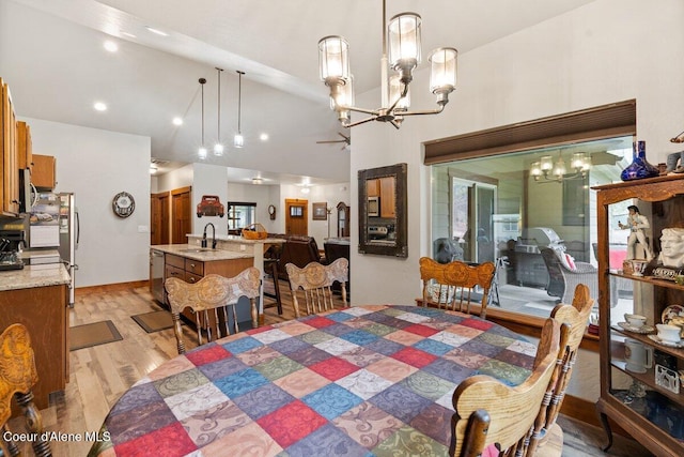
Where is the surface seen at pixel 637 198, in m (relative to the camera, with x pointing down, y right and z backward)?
(-0.16, 1.59, -1.70)

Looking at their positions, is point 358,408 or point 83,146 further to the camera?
point 83,146

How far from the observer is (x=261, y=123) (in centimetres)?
654

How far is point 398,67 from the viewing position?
1.39 meters

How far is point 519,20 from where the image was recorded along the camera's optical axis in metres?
2.26

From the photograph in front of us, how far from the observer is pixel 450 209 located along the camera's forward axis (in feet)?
10.3

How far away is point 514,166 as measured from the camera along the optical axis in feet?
8.77

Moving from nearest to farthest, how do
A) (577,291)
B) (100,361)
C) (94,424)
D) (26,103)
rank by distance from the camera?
(577,291), (94,424), (100,361), (26,103)

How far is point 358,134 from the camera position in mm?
3584

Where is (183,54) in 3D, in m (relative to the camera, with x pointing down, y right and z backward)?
(-2.27, -2.07, -4.13)

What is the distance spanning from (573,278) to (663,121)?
1.15 meters

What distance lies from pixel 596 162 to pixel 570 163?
16 centimetres

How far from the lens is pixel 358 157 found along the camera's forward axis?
3582 mm

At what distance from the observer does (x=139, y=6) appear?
2.13 metres

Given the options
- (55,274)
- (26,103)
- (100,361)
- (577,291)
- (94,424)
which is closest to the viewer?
(577,291)

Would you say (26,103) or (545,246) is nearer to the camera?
(545,246)

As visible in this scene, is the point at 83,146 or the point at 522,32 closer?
the point at 522,32

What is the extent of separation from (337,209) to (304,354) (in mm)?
10024

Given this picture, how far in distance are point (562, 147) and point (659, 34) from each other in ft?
2.46

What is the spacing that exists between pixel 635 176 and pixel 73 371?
4324 millimetres

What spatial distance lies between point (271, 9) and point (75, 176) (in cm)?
542

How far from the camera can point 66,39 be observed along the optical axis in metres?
4.07

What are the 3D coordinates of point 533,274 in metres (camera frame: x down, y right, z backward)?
(0.38, 1.60, -2.65)
